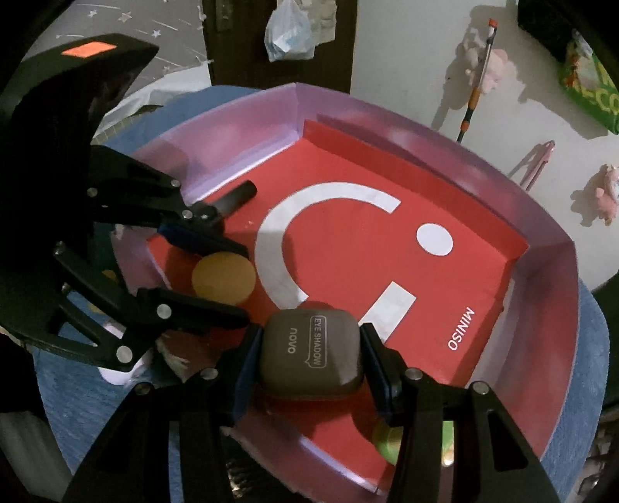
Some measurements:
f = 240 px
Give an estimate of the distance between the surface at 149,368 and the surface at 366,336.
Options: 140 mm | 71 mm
140 mm
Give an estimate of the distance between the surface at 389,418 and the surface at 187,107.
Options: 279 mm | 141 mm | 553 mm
553 mm
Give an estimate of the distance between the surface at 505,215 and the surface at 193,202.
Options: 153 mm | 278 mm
278 mm
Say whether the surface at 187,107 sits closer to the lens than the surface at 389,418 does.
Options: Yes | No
No
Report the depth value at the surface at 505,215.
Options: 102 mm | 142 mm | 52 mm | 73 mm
142 mm
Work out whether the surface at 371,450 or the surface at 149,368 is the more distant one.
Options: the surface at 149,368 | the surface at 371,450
the surface at 149,368
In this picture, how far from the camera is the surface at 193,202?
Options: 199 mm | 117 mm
199 mm
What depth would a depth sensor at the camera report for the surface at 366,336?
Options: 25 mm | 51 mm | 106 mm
106 mm
